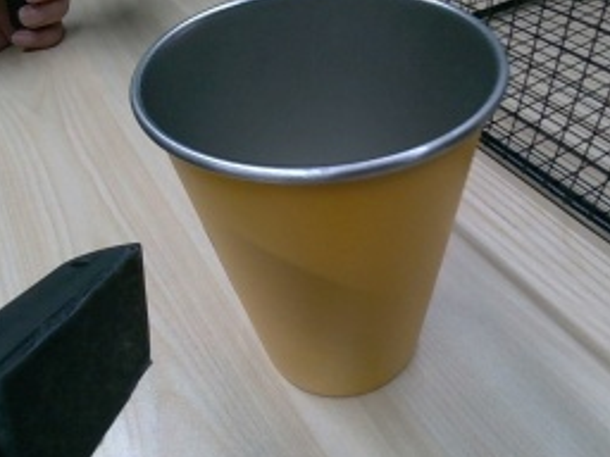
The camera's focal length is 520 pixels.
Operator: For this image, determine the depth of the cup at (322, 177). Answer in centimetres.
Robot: 9.2
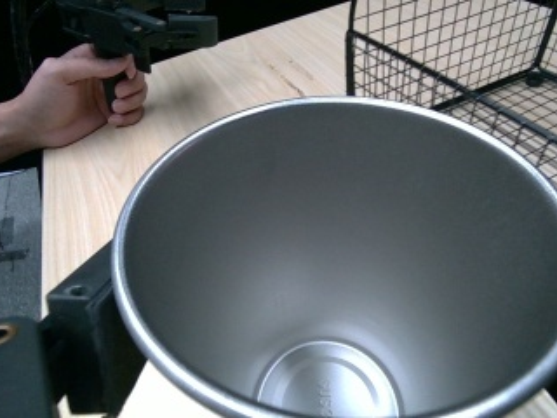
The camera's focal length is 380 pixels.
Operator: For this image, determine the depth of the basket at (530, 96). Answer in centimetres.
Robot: 33.4
